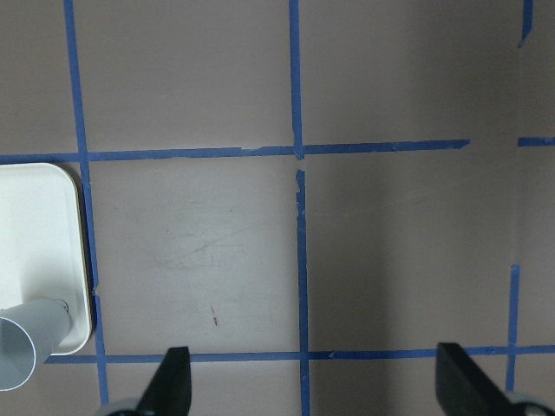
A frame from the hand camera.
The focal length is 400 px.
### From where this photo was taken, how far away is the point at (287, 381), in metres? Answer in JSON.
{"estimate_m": 0.478}

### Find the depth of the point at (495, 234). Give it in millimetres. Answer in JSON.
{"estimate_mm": 451}

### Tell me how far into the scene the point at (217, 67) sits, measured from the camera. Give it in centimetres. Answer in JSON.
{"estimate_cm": 43.2}

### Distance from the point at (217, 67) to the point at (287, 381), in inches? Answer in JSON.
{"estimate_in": 14.5}

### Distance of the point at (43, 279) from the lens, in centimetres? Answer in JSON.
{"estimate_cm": 46.3}

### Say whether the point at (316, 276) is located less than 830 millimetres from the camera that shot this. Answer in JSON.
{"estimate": true}

